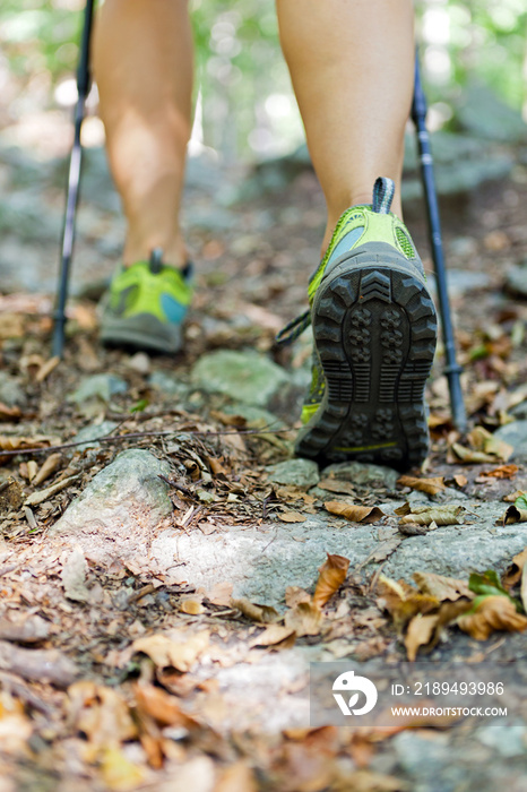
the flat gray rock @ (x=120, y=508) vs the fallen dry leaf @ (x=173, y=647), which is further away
The flat gray rock.
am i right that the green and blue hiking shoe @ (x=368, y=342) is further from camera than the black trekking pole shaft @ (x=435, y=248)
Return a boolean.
False
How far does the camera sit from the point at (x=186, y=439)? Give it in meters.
0.795 meters.
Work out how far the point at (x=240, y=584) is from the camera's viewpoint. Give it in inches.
25.7 inches.
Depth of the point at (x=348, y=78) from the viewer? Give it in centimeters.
74.8 centimeters.
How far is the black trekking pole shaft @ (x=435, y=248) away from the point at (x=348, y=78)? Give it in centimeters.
28.3 centimeters.
